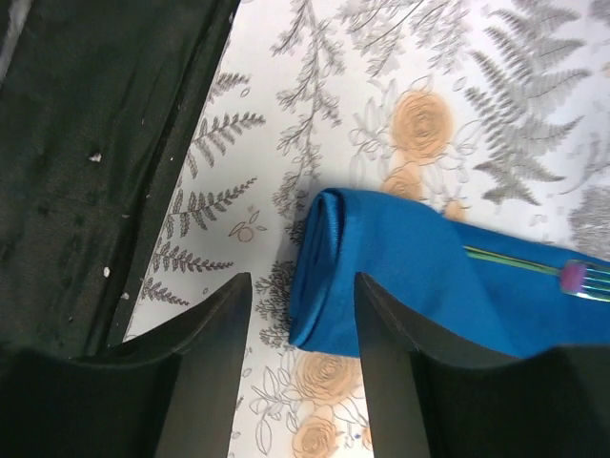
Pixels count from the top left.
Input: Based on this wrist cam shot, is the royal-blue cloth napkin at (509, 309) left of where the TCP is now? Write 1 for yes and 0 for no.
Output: 0
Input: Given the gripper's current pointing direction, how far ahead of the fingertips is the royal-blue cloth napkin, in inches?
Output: Approximately 1.2 in.
